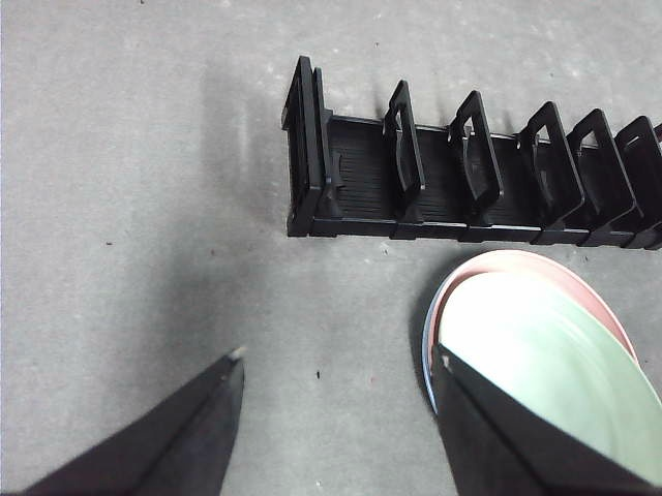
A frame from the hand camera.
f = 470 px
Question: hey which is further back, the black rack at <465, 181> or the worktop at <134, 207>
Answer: The black rack.

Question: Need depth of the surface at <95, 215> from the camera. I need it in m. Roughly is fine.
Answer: Roughly 0.35 m.

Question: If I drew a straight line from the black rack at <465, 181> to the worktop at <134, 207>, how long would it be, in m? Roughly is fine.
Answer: Roughly 0.28 m.

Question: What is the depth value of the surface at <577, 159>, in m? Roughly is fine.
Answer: Roughly 0.47 m.

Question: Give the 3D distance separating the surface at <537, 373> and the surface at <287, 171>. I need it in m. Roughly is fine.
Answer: Roughly 0.28 m.

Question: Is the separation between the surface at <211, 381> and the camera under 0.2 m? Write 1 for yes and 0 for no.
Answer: 1

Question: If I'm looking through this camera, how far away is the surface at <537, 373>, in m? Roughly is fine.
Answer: Roughly 0.40 m.

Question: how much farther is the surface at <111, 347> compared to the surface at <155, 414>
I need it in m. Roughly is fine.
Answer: Roughly 0.23 m.

